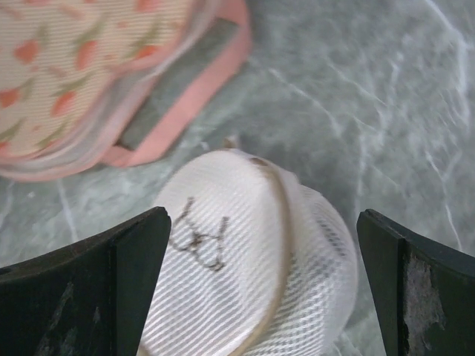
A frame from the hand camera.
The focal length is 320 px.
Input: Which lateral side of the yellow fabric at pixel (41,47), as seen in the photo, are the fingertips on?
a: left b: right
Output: b
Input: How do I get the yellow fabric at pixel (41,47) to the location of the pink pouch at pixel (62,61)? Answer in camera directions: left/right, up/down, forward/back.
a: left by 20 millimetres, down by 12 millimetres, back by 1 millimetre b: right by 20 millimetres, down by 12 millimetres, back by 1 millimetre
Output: b
